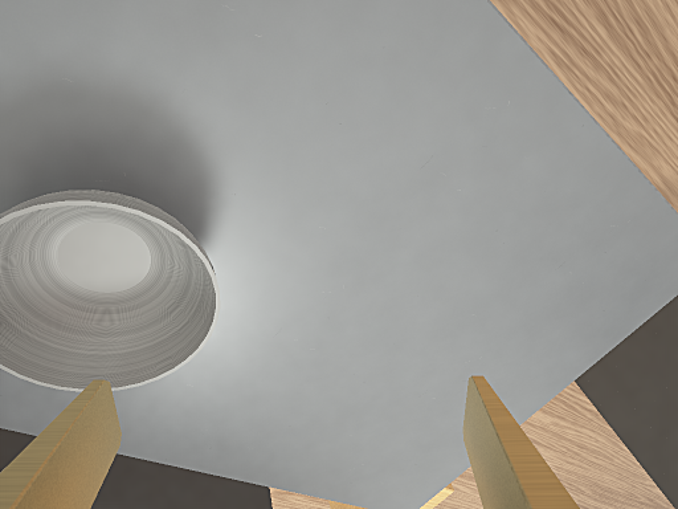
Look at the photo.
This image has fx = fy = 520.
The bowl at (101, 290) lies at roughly 0.40 m from the camera.
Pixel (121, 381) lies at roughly 0.38 m from the camera.
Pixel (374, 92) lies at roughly 0.36 m from the camera.
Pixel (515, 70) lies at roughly 0.38 m from the camera.
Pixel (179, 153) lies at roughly 0.35 m from the camera.
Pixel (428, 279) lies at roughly 0.48 m from the camera.
